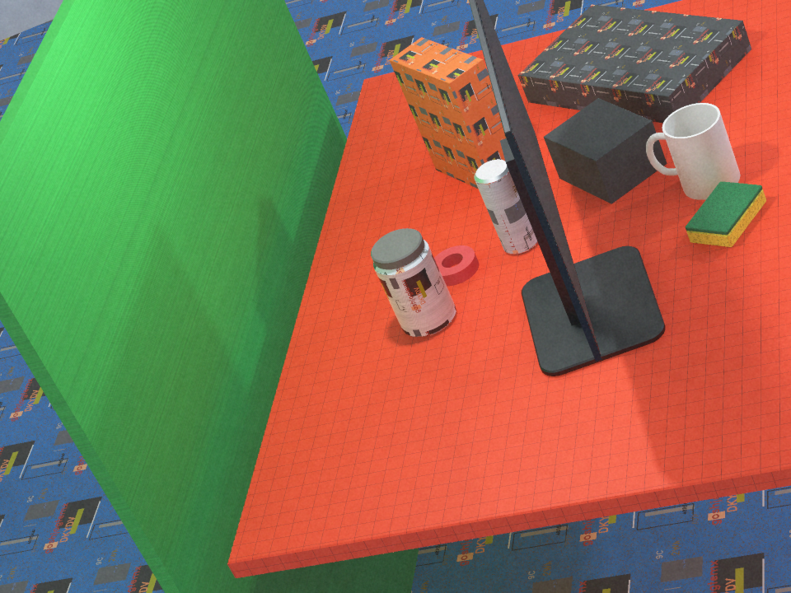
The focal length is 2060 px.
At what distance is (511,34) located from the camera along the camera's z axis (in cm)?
479.6

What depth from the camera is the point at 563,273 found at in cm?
235.9

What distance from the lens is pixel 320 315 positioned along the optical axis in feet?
9.693

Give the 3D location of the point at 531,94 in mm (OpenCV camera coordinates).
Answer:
(210, -314, 3192)

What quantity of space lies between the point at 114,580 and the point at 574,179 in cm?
128.0

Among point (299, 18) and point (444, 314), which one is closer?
point (444, 314)

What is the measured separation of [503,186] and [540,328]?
0.730 feet

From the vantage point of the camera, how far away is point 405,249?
9.027 feet

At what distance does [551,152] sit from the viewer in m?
2.975

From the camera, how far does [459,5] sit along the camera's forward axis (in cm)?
500.5

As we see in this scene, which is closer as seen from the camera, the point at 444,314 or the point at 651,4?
the point at 444,314

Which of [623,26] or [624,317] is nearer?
[624,317]

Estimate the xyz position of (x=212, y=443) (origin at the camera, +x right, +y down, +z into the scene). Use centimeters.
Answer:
(-24.9, 20.1, 280.4)

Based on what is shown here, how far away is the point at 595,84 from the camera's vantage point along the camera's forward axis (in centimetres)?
307.6

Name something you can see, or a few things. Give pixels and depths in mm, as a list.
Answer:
- jar [413, 282]: 2760 mm
- can [505, 207]: 2842 mm

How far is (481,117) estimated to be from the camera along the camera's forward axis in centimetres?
297.0

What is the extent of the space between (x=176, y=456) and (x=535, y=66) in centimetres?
90.3

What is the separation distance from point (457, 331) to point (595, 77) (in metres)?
0.521
